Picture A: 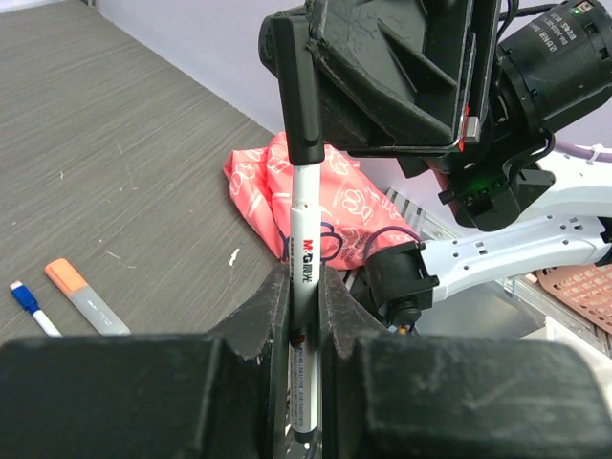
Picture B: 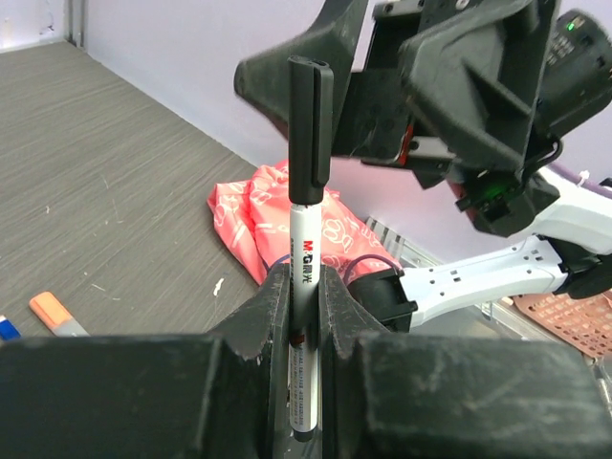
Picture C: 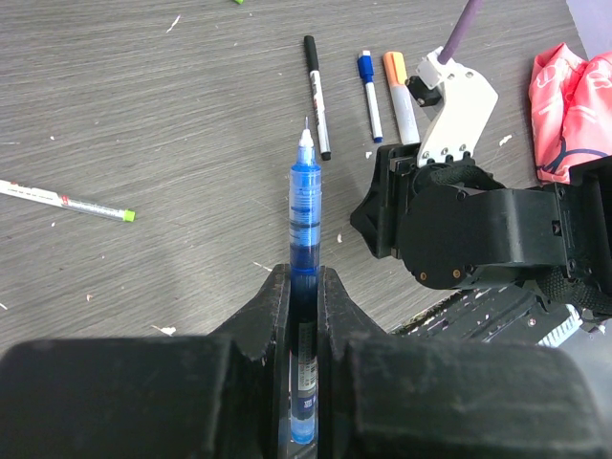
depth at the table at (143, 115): 34.0 centimeters
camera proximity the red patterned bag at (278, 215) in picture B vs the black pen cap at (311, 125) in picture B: The black pen cap
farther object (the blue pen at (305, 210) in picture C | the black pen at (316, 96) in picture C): The black pen
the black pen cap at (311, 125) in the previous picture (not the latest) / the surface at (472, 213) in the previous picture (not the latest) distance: 23.5 centimeters
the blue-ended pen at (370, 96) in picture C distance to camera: 43.5 centimeters
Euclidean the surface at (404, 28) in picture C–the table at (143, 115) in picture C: 34.7 centimeters
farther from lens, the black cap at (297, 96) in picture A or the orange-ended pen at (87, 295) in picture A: The orange-ended pen
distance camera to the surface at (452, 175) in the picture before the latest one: 27.1 centimeters
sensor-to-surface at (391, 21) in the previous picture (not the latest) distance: 21.3 centimeters
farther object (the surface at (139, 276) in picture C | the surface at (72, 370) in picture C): The surface at (139, 276) in picture C
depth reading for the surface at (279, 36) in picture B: 64.1 centimeters
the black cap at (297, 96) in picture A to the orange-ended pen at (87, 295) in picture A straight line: 39.3 centimeters
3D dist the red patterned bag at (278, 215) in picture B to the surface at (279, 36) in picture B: 31.6 centimeters
